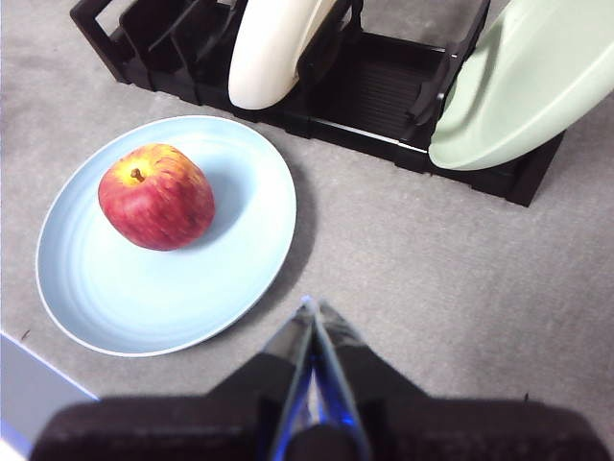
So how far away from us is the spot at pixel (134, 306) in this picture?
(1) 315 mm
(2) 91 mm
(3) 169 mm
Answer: 1
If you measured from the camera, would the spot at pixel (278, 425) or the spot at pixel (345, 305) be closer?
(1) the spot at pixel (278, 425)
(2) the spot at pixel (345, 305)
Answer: 1
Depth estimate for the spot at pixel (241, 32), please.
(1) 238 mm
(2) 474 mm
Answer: 1
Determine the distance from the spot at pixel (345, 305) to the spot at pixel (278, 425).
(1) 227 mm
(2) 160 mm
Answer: 1
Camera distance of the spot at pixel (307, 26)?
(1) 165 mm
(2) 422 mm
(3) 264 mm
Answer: 3
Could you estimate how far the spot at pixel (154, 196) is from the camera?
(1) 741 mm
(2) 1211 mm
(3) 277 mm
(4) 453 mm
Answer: 3
